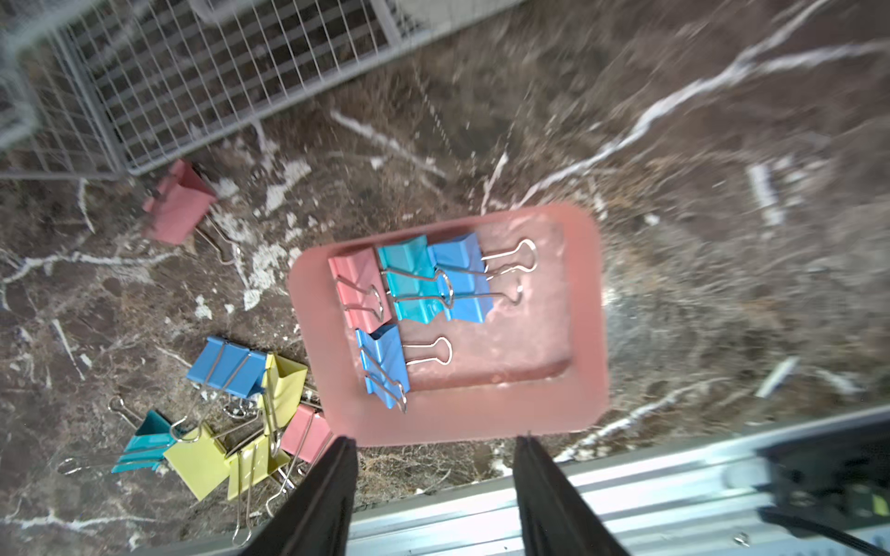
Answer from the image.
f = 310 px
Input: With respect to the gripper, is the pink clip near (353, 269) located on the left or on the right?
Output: left
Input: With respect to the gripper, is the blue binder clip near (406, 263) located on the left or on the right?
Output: left
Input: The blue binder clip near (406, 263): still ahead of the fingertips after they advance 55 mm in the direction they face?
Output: yes
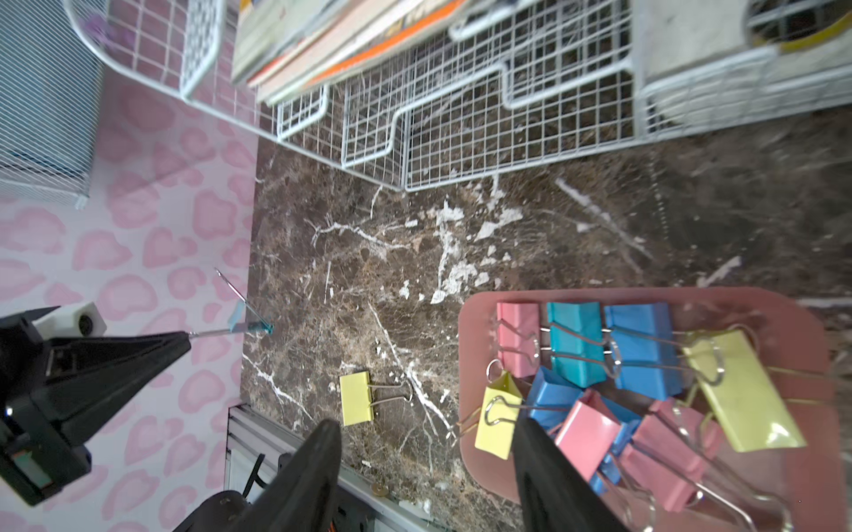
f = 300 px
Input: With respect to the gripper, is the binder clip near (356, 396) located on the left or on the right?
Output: left
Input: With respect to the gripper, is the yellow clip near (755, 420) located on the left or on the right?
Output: right
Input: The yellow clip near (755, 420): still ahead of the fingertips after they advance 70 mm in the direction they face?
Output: no
